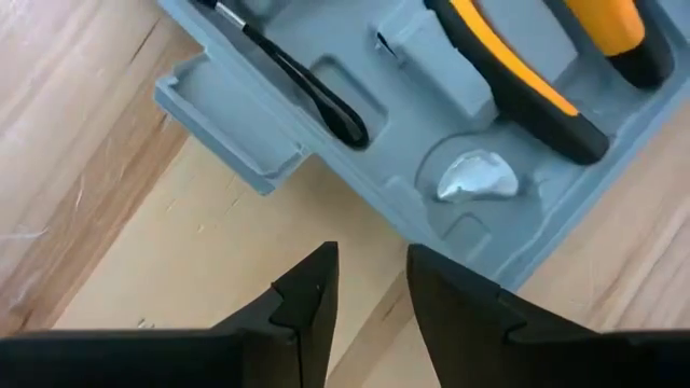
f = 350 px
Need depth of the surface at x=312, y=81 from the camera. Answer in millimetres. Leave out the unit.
117
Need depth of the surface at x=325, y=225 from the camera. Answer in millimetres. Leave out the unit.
131
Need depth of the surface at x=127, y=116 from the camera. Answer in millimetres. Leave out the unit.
119
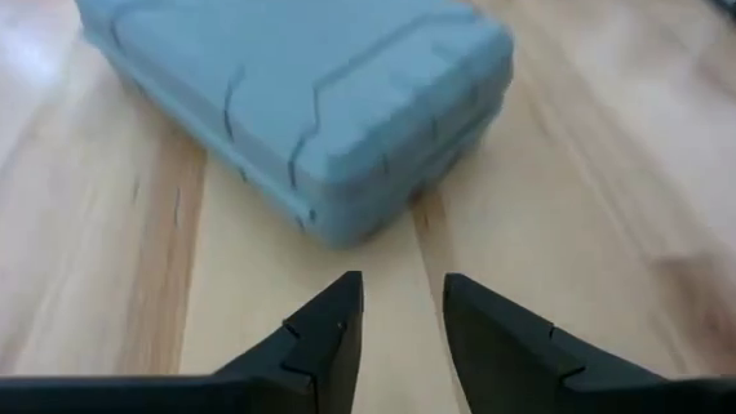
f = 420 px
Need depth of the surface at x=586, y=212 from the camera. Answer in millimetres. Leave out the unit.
194
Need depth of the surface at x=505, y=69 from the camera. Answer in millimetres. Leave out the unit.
183
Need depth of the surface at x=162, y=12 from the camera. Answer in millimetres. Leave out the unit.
187
